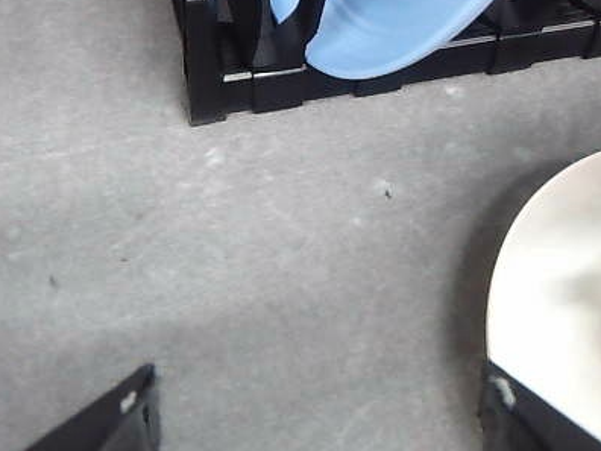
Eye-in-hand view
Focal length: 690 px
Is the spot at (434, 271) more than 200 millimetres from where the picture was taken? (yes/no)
Yes

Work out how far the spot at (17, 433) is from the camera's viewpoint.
Roughly 254 millimetres

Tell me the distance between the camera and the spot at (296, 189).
Roughly 310 millimetres

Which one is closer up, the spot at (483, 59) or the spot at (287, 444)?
The spot at (287, 444)

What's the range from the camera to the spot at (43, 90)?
Roughly 315 millimetres

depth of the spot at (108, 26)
Roughly 333 millimetres

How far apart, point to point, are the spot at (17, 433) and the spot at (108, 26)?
Roughly 188 millimetres

